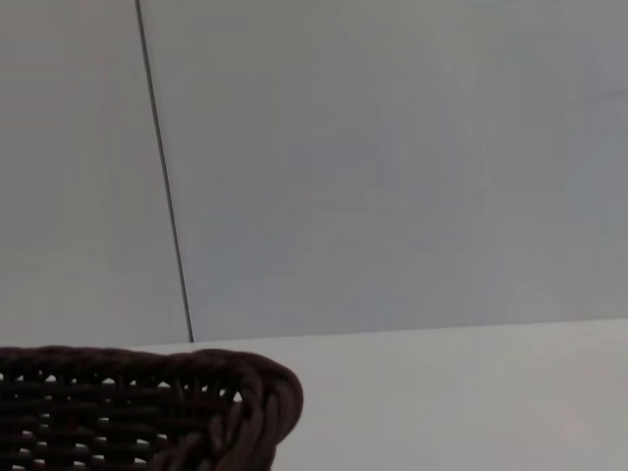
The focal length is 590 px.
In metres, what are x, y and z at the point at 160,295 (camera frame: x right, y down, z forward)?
(-0.168, 0.062, 0.623)

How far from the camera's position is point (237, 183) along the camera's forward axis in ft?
1.913

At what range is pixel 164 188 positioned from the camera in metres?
0.593

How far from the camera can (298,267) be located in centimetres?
60.5

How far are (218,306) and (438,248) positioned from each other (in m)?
0.234

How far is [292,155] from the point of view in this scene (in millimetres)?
570

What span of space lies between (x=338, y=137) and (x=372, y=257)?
0.409 feet

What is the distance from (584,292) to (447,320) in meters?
0.134

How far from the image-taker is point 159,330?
634 mm

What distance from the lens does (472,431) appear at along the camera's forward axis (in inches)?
18.12

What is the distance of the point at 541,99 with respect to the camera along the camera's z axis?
538 mm

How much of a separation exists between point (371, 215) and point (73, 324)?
33.4cm

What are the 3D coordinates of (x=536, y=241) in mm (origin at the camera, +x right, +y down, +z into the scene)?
(209, 5, 579)

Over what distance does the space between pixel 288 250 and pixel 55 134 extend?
0.251 m

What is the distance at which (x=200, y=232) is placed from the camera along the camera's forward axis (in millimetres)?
601

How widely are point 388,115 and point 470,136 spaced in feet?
0.259

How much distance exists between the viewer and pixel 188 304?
62.8 centimetres

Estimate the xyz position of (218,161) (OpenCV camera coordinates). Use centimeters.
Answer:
(-10.0, -7.4, 57.8)
